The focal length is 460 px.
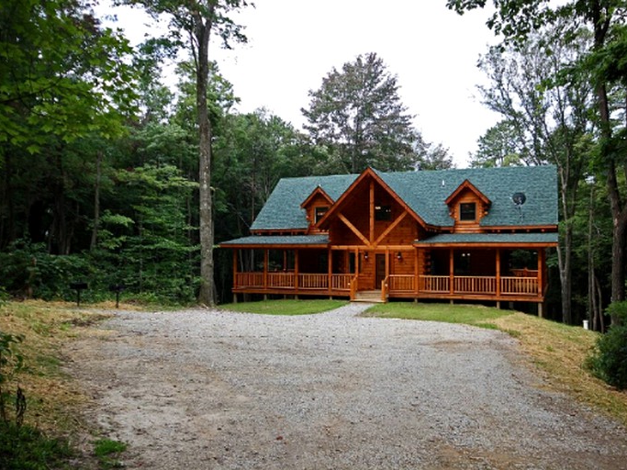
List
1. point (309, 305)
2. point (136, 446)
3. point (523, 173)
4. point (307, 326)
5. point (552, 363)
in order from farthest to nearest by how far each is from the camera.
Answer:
point (523, 173) > point (309, 305) > point (307, 326) > point (552, 363) > point (136, 446)

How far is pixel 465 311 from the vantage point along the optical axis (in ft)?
60.7

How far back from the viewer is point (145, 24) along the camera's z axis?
17.1 meters

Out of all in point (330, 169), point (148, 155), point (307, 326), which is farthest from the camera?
point (330, 169)

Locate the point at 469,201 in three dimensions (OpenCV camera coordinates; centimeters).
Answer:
(796, -171, 2344)

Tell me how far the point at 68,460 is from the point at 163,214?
22.3 metres

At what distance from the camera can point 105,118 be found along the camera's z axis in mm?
4201

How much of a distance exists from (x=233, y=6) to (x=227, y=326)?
12.4 metres

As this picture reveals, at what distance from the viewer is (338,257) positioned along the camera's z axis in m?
26.6

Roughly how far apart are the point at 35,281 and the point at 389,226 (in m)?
14.9

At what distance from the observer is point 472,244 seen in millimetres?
20453

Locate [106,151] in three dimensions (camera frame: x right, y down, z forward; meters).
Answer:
(-10.60, -4.24, 23.01)

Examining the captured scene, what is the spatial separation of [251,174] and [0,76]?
34.2 m

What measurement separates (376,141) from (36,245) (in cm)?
3032

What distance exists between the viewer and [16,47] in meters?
3.90

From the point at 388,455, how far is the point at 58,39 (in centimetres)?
489

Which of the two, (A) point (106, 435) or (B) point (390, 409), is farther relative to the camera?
(B) point (390, 409)

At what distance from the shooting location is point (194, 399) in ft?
18.9

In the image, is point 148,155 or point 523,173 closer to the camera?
point 523,173

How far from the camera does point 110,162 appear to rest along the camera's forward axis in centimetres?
2519

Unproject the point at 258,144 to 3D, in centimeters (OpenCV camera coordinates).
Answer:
(-449, -736, 3694)

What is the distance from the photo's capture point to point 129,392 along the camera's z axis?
5.79m

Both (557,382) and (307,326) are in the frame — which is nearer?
(557,382)
